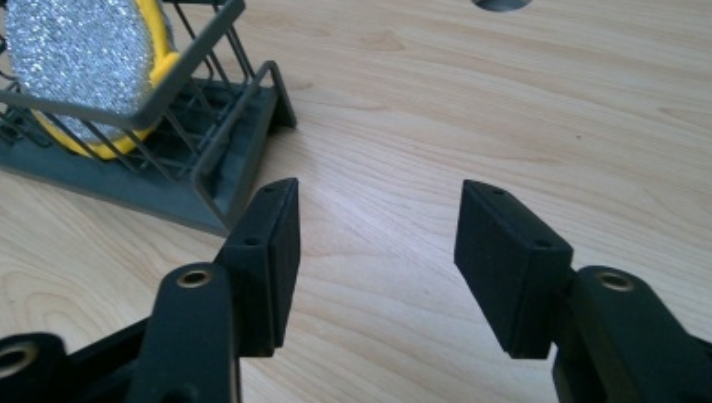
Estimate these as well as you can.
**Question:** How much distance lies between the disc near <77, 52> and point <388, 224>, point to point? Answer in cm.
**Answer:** roughly 19.0 centimeters

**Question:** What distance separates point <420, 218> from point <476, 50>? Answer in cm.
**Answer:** roughly 14.8 centimeters

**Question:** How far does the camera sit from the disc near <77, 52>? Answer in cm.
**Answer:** roughly 20.2 centimeters

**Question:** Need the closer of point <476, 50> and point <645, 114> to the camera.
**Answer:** point <645, 114>

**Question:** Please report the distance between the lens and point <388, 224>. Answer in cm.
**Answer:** roughly 23.0 centimeters

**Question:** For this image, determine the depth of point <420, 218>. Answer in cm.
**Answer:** roughly 22.9 centimeters

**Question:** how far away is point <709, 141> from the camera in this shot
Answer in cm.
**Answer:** roughly 22.6 centimeters

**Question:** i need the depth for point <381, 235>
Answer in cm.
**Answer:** roughly 22.7 centimeters

